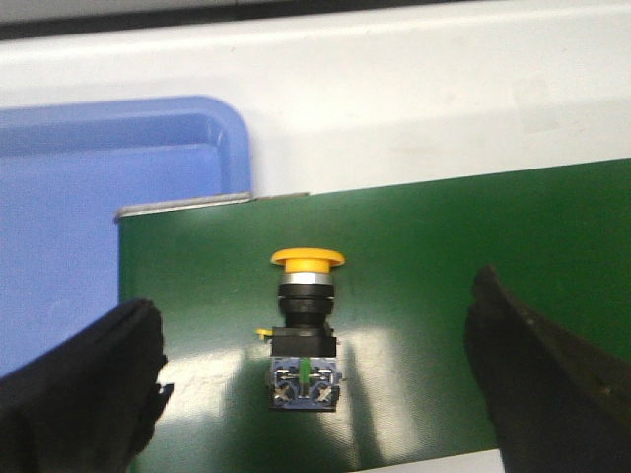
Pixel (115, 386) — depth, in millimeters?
Depth: 87 millimeters.
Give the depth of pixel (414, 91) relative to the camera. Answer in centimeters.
Roughly 36.8 centimeters from the viewpoint.
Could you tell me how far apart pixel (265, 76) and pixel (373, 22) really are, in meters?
Close to 0.099 meters.
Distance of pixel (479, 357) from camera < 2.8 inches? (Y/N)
N
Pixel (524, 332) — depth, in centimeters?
About 8.7 centimeters from the camera.
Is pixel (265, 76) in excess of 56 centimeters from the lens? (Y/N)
N
